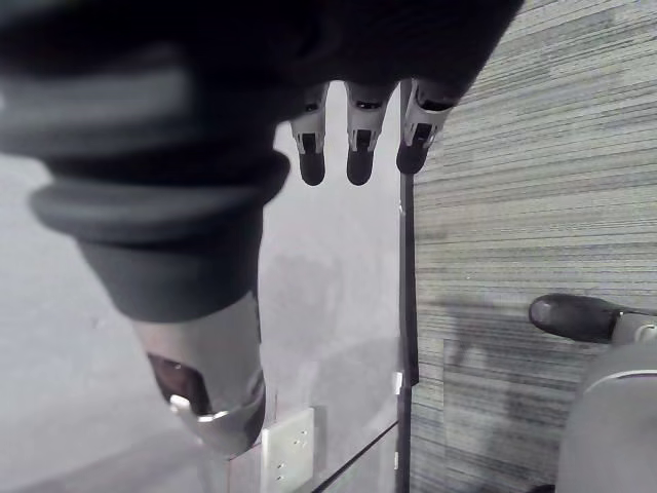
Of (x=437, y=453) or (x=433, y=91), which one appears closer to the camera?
(x=433, y=91)

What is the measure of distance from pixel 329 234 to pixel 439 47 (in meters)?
0.381

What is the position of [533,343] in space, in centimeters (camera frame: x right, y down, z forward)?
(36.8, 14.9, 53.9)

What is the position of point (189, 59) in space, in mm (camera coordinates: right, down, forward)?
(-16, -24, 37)

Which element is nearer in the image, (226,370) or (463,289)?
(226,370)

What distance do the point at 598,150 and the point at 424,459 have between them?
2.126 feet

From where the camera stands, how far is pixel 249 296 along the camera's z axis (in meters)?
0.062

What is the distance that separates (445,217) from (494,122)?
0.202 meters

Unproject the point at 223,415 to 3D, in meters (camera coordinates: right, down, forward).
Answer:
(-0.022, 0.035, 0.069)

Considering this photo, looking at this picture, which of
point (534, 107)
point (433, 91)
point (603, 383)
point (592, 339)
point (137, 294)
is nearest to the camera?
point (137, 294)

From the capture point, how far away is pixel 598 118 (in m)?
0.513

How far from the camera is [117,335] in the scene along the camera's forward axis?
220 millimetres

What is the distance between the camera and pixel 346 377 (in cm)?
46.4

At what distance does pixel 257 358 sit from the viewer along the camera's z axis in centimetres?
7.2

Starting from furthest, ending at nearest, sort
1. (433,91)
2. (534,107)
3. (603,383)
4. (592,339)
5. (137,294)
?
1. (534,107)
2. (592,339)
3. (603,383)
4. (433,91)
5. (137,294)

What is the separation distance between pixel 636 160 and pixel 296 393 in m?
0.623

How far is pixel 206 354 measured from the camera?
0.060 metres

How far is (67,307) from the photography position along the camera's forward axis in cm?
19.8

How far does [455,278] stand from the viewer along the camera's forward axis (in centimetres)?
62.5

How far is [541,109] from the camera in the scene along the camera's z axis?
56.5 centimetres

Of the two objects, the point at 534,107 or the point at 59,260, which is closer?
the point at 59,260

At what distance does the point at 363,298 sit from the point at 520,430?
1.186ft

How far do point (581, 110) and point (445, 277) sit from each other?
0.368 m
